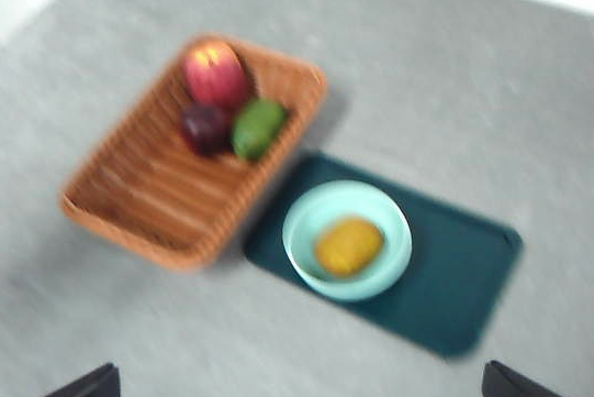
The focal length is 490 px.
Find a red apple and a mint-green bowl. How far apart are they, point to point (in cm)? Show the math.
Red apple: at (215, 74), depth ≈ 56.0 cm
Mint-green bowl: at (329, 202), depth ≈ 51.0 cm
Gap in the image plane ≈ 19.6 cm
Depth gap = 56.0 − 51.0 = 5.0 cm
Distance = √(gap in the image plane² + depth gap²) = √(19.6² + 5.0²) = 20.2 cm
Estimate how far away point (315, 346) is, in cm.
49.5
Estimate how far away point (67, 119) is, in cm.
65.8
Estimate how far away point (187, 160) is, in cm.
59.9
